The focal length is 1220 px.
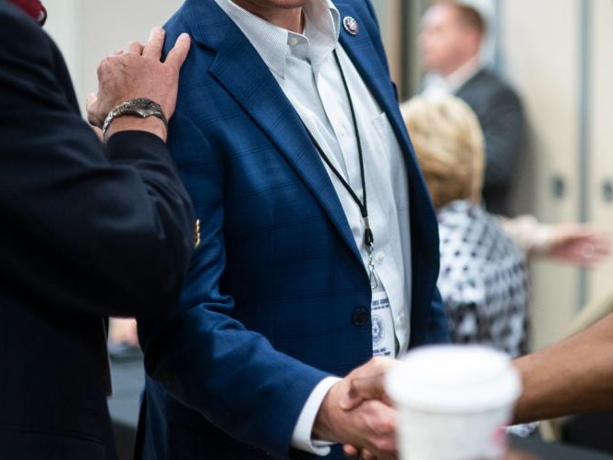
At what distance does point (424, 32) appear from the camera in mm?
5353

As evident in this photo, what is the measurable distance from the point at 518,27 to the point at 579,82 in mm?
441

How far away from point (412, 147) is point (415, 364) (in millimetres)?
1087

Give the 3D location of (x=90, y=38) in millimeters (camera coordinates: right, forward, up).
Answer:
(-1529, 8703, 1360)

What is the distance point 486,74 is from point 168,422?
3736mm

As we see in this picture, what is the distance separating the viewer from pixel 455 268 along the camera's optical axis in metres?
3.04

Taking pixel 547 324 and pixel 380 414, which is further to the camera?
pixel 547 324

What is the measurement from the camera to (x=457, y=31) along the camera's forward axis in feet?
17.3

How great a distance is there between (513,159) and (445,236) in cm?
225

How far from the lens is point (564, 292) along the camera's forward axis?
17.2 feet

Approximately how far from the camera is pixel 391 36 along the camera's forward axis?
20.2 feet

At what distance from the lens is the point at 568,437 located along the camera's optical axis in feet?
12.5

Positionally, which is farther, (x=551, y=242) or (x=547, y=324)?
(x=547, y=324)

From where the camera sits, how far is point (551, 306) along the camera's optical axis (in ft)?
17.4

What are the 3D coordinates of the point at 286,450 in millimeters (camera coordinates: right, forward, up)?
(-26, 1647, -293)

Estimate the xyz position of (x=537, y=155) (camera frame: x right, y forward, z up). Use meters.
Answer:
(1.01, 5.30, 0.32)

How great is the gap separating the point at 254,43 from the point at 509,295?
1.48 m

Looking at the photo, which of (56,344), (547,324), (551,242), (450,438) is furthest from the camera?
(547,324)

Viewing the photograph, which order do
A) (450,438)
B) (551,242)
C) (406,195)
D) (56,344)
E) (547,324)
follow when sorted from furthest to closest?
(547,324)
(551,242)
(406,195)
(56,344)
(450,438)

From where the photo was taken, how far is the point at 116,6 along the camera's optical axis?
8510mm

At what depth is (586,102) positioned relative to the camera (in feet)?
16.6

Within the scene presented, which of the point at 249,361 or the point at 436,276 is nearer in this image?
the point at 249,361

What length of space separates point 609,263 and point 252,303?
11.3ft
